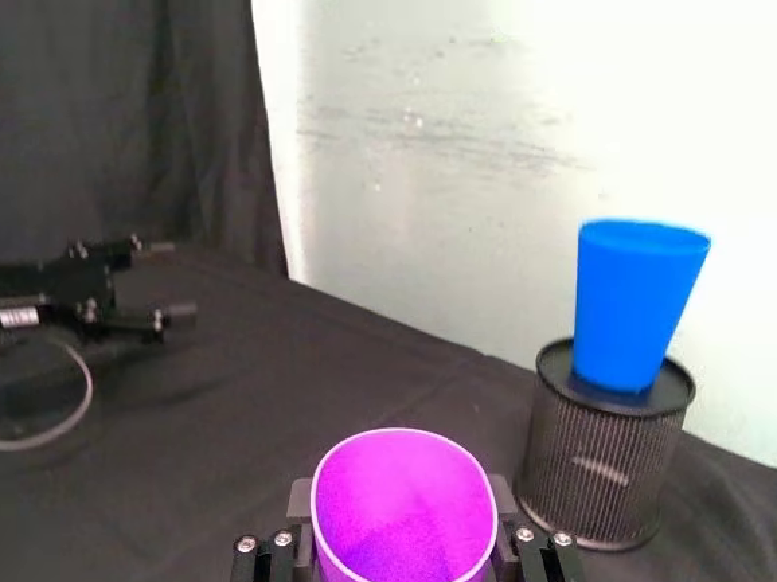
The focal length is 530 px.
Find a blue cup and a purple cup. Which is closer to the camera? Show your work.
Blue cup: at (637, 268), depth ≈ 25.1 cm
Purple cup: at (405, 516), depth ≈ 17.1 cm
Depths: 17.1 < 25.1
Answer: purple cup
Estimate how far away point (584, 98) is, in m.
0.651
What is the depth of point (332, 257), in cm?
107.2
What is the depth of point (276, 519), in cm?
32.6
